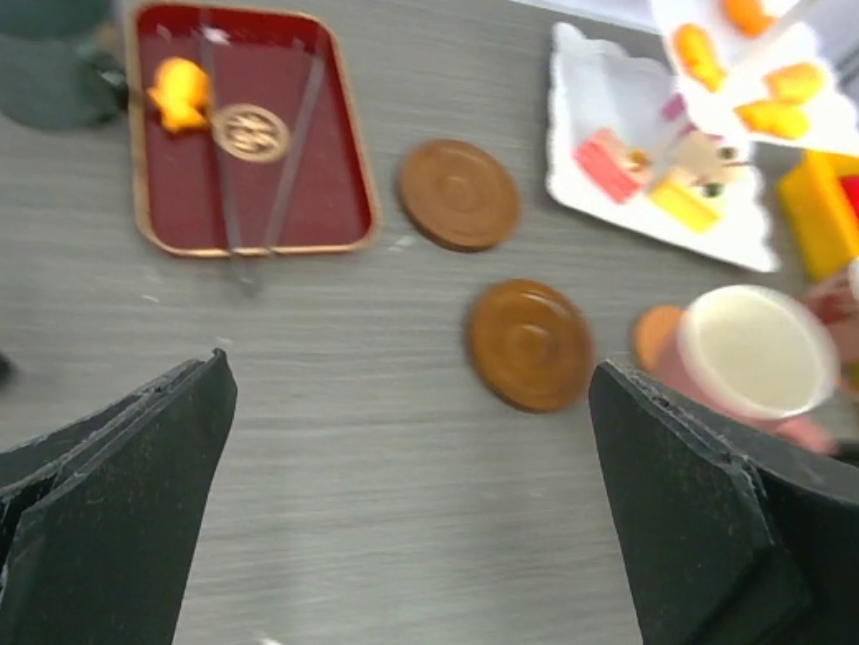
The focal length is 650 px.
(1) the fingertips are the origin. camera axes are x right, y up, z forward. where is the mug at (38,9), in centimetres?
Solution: (-26.1, 21.8, 28.7)
